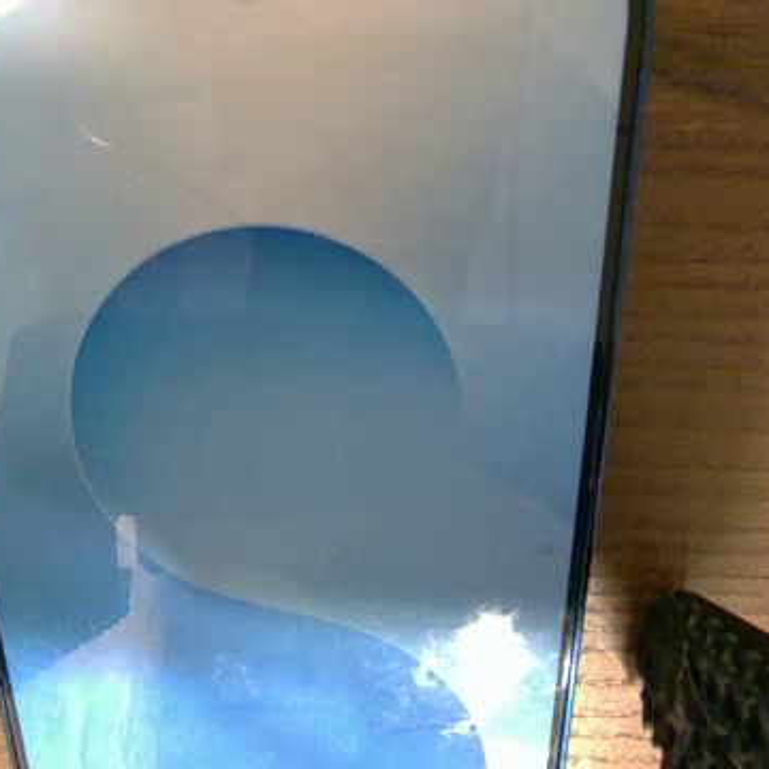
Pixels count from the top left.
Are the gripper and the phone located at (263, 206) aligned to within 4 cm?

Nope

